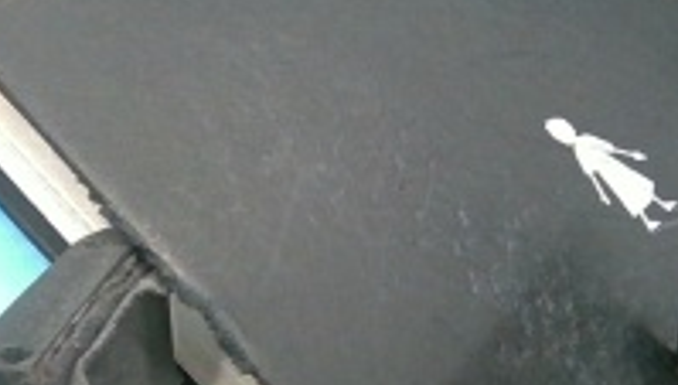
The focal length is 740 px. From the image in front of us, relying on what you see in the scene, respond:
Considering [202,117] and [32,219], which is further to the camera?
[32,219]

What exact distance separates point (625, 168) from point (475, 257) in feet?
0.138

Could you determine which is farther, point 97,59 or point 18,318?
point 97,59

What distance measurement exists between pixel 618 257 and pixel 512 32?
4.2 cm

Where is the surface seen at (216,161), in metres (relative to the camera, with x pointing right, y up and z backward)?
(-0.015, 0.004, -0.088)

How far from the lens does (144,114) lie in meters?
0.089

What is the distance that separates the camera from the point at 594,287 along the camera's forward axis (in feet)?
0.317

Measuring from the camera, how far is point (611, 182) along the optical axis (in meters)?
0.113

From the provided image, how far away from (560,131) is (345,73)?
0.035 m

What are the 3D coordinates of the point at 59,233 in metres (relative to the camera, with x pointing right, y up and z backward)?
(-0.043, -0.006, -0.114)

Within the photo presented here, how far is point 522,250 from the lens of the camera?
0.328ft

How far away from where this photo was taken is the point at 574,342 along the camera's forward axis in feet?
0.299

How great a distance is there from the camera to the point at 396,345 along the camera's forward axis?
0.275 feet

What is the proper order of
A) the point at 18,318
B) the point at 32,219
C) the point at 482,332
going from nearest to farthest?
the point at 18,318 → the point at 482,332 → the point at 32,219

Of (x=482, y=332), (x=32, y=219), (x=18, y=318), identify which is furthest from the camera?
(x=32, y=219)

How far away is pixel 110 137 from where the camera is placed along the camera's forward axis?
0.086 metres

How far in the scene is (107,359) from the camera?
0.071 m

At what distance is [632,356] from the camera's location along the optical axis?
0.093m

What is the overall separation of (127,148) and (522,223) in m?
0.055

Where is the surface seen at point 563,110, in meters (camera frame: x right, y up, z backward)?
(0.035, 0.013, -0.115)

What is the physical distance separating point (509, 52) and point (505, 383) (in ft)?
0.181
